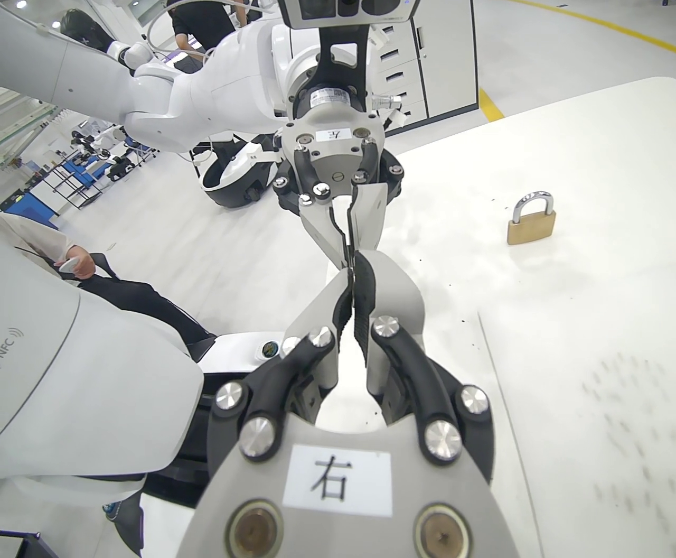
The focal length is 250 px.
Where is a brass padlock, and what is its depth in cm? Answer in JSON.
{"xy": [531, 223], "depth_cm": 25.6}
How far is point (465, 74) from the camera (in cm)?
177.2
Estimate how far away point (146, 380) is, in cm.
31.3
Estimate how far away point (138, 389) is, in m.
0.302
